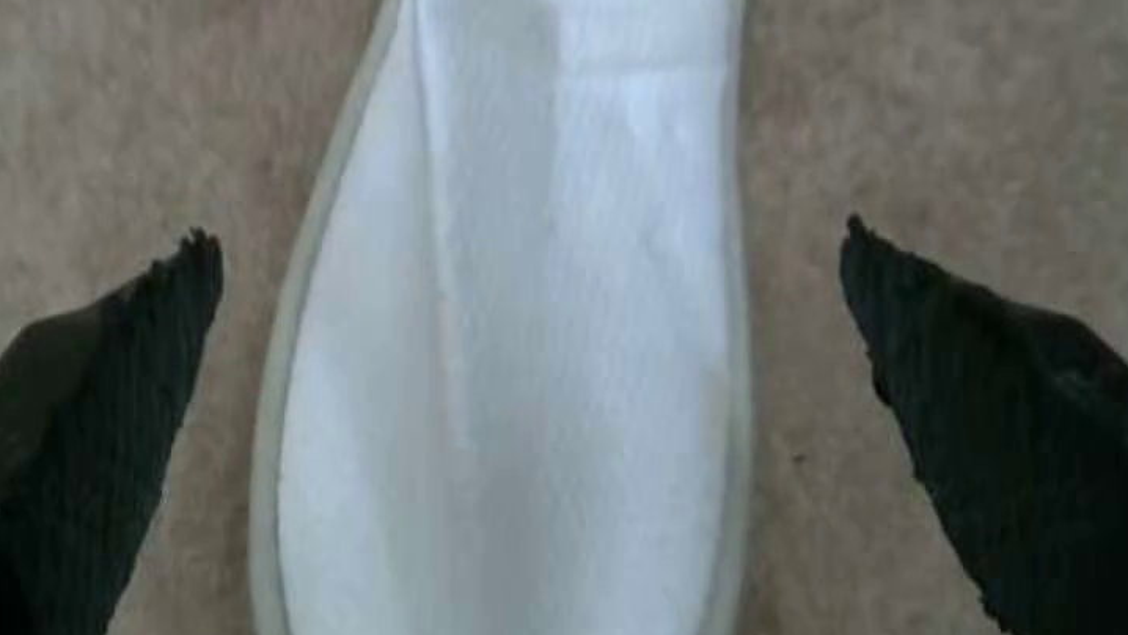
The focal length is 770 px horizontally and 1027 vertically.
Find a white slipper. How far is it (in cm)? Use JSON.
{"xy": [550, 327], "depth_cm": 16.4}
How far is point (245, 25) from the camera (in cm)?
21.5
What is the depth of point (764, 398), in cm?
18.9
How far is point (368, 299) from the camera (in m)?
0.167
